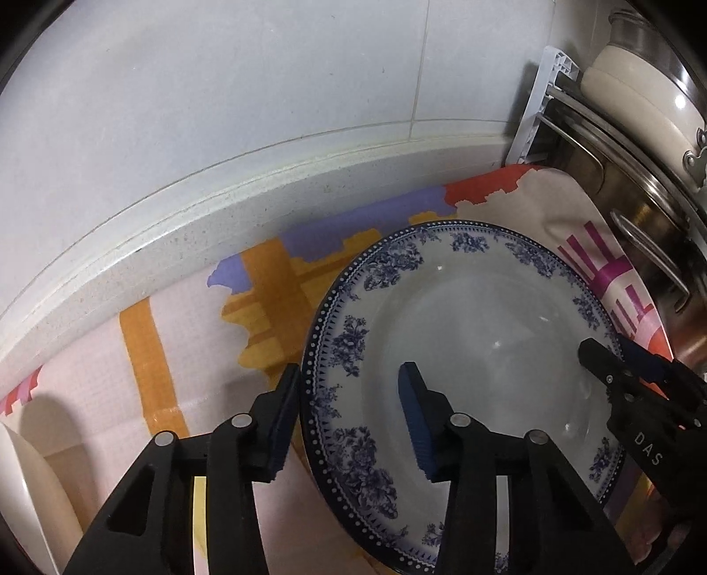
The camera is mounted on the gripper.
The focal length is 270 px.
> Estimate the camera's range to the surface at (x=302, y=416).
Roughly 10.1 cm
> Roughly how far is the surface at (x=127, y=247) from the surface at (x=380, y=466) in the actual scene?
Roughly 16.7 cm
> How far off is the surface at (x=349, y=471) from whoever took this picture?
Roughly 9.1 cm
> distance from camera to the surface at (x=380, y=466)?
Roughly 9.5 cm
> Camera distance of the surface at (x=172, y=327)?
Roughly 12.5 cm
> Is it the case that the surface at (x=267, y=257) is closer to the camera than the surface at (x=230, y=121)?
No
